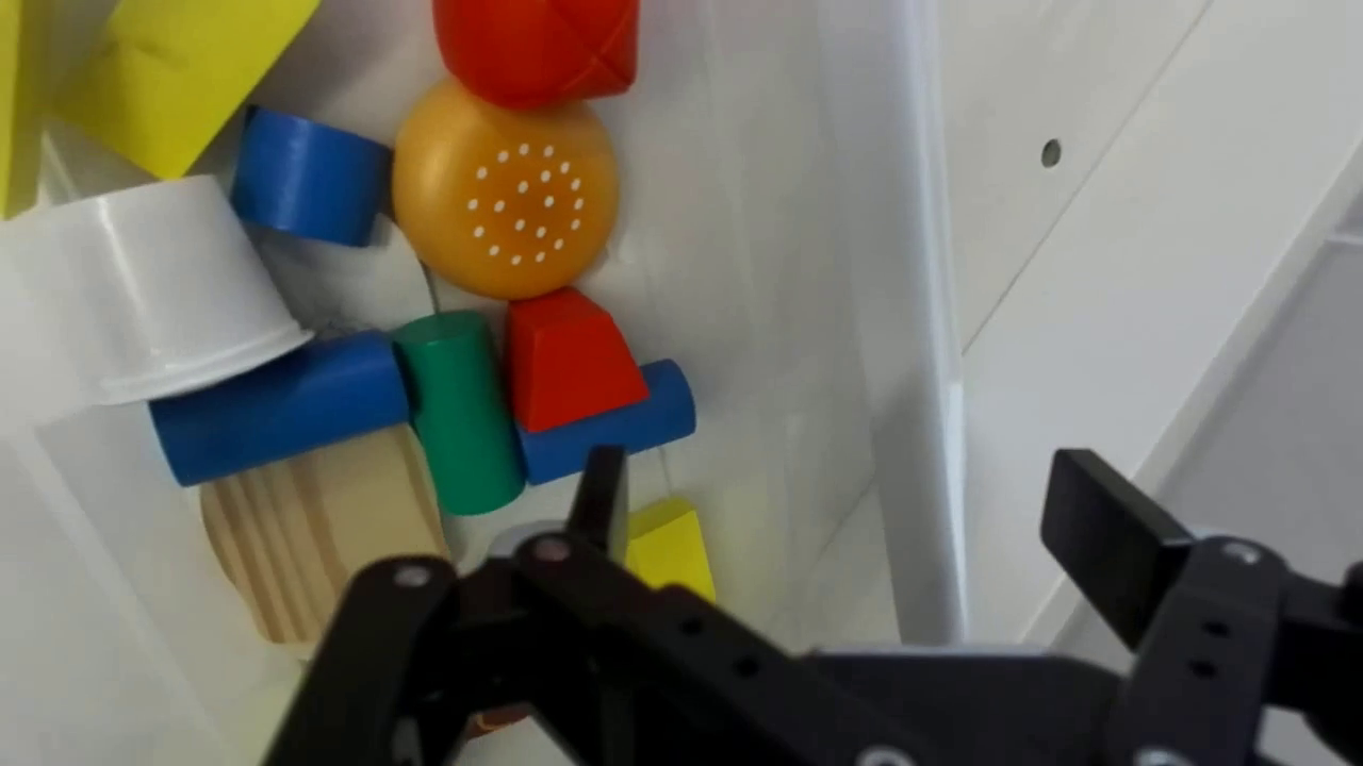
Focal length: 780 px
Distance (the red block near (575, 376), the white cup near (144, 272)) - 11.1cm
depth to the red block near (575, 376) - 23.9cm
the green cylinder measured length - 6.4cm
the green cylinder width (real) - 2.8cm
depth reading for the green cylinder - 23.1cm
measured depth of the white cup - 17.5cm
